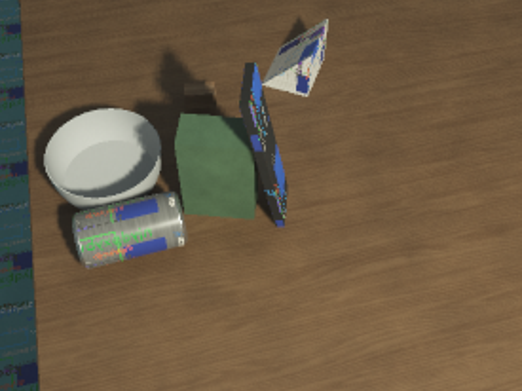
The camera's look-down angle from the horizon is 55°.
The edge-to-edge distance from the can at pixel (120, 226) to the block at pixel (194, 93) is 169 mm.
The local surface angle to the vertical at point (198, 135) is 88°.
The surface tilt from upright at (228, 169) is 0°.
